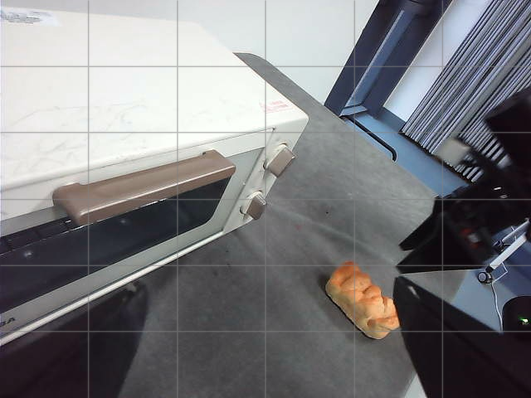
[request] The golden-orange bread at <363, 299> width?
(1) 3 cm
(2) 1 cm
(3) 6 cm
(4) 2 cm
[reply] 3
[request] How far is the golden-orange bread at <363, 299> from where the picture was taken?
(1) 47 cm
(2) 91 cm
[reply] 1
